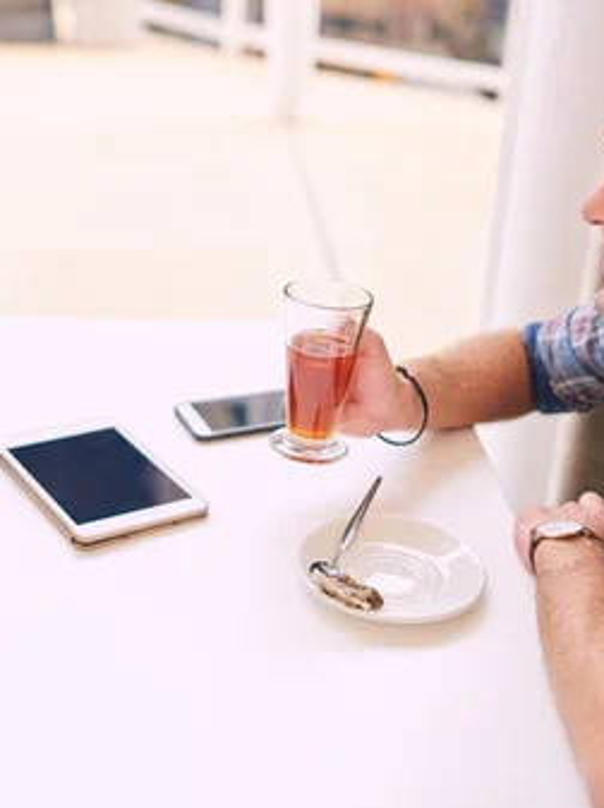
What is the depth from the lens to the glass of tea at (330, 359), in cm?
132.8
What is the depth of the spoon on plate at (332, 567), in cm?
112.2
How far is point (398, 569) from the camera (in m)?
1.18
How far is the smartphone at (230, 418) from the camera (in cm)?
145.4
